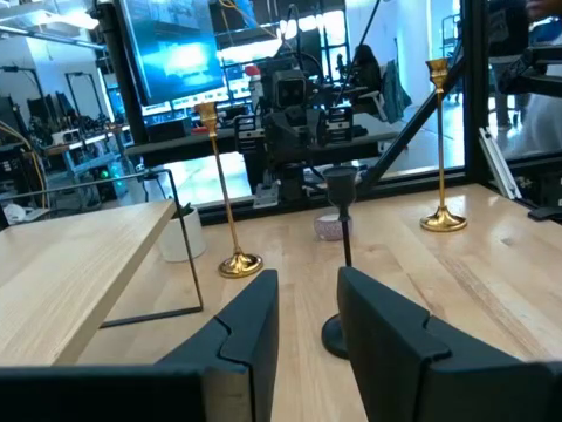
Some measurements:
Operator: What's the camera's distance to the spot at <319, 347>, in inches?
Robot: Maybe 14.6 inches.
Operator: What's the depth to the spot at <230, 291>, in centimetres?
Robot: I'd say 50.5 centimetres.
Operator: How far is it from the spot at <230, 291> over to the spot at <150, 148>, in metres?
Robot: Somewhere around 0.722 metres.
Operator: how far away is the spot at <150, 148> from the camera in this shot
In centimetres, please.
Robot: About 108.8 centimetres.
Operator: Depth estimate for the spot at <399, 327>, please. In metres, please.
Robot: 0.070 metres or so.
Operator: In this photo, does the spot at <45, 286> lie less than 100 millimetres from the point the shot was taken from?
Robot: No.
